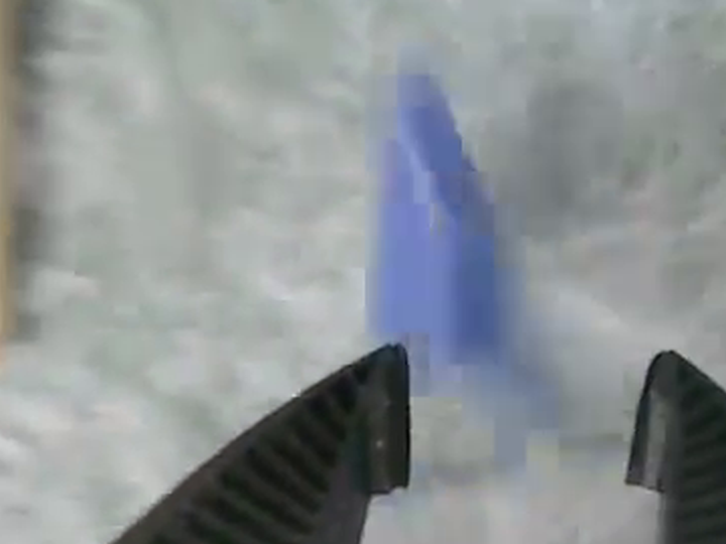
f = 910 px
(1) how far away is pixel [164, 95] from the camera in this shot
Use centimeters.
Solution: Maybe 16.1 cm.
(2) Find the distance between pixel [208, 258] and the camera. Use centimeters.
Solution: 17.8 cm from the camera.
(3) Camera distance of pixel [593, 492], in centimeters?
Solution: Estimated at 19.4 cm.
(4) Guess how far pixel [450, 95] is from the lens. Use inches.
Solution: 6.1 in, roughly.
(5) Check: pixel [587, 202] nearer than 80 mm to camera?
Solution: No
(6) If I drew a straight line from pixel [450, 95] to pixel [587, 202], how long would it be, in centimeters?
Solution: Around 3.2 cm, point to point.
